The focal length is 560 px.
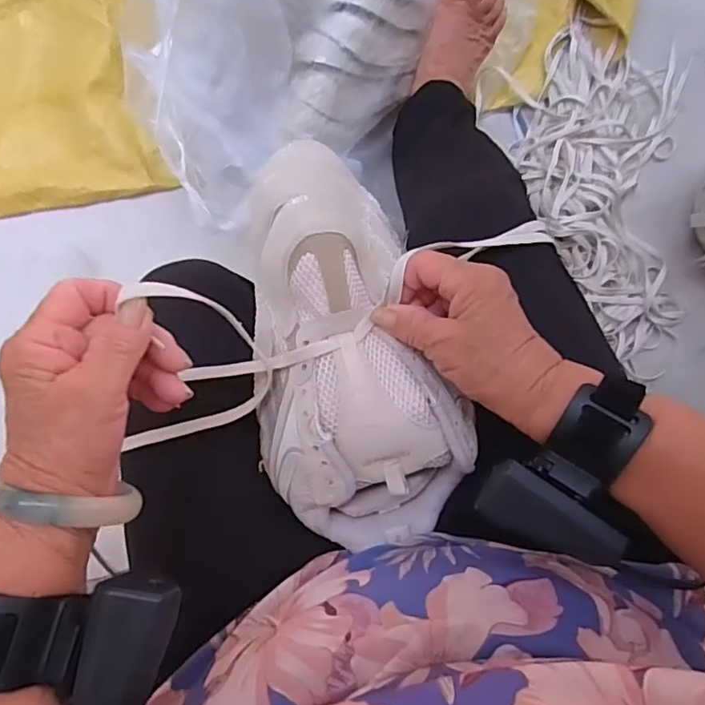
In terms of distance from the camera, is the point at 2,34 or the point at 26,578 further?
the point at 2,34

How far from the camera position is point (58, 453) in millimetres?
236

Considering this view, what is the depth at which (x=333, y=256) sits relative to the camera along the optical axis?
1.091ft

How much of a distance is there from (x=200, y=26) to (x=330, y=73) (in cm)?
14.2

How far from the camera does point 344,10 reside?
61.3 centimetres

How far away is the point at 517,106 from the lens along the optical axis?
763 millimetres

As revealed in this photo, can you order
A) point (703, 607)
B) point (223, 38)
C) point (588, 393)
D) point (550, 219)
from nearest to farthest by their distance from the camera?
point (588, 393) < point (703, 607) < point (223, 38) < point (550, 219)

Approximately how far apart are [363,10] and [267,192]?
366 mm

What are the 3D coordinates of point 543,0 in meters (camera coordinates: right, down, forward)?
(0.257, -0.473, 0.758)

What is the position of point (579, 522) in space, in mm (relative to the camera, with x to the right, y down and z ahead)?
(112, 84, 274)

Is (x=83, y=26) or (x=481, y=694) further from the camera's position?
(x=83, y=26)

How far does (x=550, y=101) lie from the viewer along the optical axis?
0.76 metres

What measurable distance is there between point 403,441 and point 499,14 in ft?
1.92

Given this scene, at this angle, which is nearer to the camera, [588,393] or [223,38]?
[588,393]

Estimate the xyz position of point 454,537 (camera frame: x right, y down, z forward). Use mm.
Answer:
(64, 116, 350)

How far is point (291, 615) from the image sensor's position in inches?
12.08

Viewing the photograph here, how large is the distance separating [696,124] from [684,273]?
0.670 feet

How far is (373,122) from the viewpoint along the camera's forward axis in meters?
0.70

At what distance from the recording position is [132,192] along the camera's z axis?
78.3 centimetres

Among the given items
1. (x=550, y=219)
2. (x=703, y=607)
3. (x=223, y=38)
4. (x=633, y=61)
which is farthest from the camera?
(x=633, y=61)

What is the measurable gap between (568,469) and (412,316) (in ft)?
0.39

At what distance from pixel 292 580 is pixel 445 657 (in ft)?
0.39

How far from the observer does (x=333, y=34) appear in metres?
0.61
